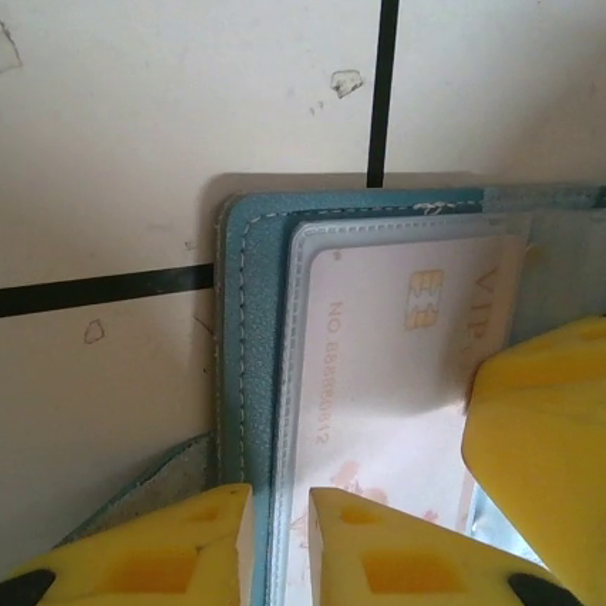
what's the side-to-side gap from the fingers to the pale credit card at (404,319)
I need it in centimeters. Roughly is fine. 2 centimeters to the right.
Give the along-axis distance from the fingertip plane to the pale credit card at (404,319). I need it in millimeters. Approximately 26 millimeters.
